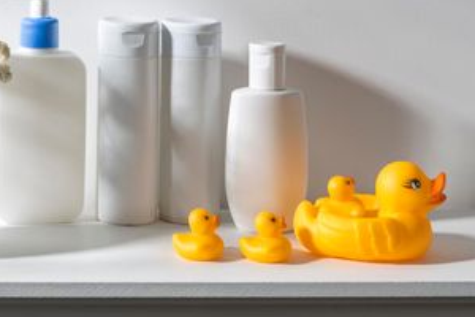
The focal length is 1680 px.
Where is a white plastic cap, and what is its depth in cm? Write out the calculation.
Pixel: (129, 37)
Opposite edges: (98, 35), (157, 40)
Apparent size = sqrt((157 - 98)**2 + (40 - 35)**2) = 59 px
Actual size ~ 5.1 cm
Depth = focal length * actual size / apparent size = 1680 * 5.1 / 59 = 145.2 cm
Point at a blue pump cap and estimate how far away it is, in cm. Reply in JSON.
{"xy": [37, 21], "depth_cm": 147.1}
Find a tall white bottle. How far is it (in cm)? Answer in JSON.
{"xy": [38, 126], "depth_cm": 147.2}
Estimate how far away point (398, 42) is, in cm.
155.5
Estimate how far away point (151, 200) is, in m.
1.493
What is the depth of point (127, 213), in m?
1.489
